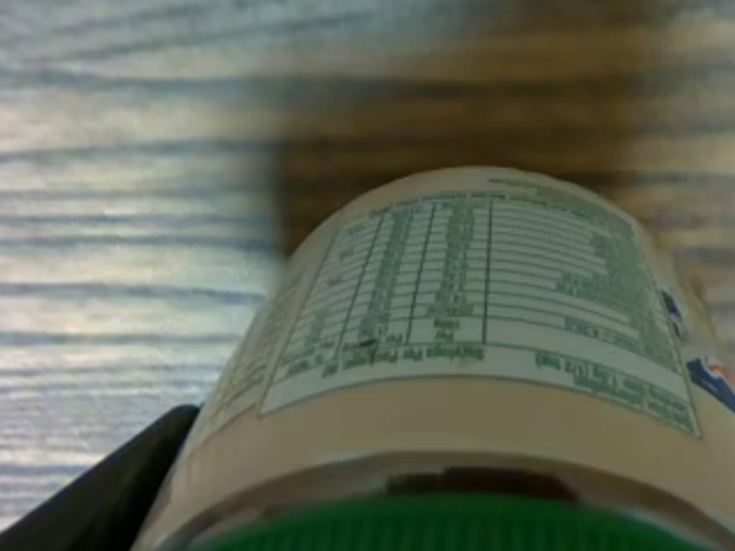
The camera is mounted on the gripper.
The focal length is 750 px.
Input: alignment move for the jar near (474, 317) in cm? Count right and down as positive.
Output: [+0.0, -2.8]
Input: How far does the jar near (474, 317) lie from the point of view of this shot in cm?
Output: 7.3
